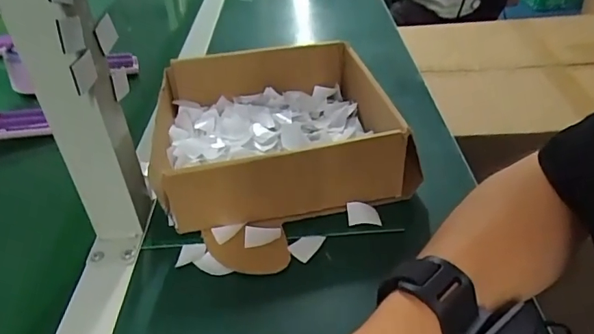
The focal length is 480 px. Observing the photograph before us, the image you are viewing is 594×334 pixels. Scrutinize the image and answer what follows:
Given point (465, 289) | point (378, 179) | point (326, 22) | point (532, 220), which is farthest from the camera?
point (326, 22)

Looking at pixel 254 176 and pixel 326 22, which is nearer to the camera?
pixel 254 176

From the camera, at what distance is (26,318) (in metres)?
0.562

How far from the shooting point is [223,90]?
542 millimetres

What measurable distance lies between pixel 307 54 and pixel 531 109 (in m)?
0.468

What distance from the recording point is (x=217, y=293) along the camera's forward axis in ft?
1.159

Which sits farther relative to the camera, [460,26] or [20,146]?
[460,26]

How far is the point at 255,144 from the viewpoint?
45.3 centimetres

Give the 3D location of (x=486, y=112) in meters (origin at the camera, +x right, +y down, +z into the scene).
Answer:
(0.323, -0.093, 0.808)

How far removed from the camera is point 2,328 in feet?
1.819

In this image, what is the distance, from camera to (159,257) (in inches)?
15.36

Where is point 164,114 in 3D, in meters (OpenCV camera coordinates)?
(-0.133, -0.052, 0.476)

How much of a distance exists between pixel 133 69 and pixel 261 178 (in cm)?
39.1

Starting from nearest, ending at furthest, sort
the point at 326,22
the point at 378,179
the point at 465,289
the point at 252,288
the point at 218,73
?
the point at 465,289, the point at 252,288, the point at 378,179, the point at 218,73, the point at 326,22

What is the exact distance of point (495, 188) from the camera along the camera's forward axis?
345mm

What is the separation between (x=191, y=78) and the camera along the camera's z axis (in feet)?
1.719

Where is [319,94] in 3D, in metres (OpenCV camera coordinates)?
(0.026, -0.084, 0.554)

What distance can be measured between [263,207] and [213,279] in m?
0.073

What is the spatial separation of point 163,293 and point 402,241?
7.44 inches

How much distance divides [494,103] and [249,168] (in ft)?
1.895

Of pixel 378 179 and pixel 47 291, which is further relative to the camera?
pixel 47 291

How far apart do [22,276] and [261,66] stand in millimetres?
369

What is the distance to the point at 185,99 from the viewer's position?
532 mm
